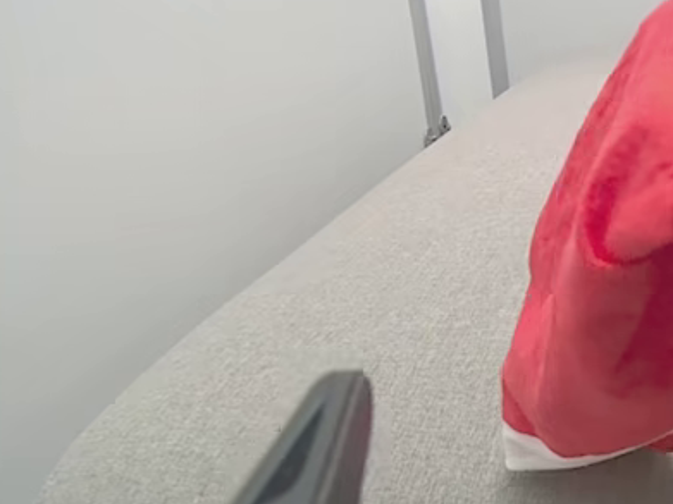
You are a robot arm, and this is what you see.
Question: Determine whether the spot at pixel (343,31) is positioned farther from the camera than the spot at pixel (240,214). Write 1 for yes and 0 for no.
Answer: 1

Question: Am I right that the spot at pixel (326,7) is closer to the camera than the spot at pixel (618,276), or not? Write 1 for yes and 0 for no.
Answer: 0

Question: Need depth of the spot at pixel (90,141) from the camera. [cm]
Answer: 85.9

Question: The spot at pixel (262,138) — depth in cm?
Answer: 109.5

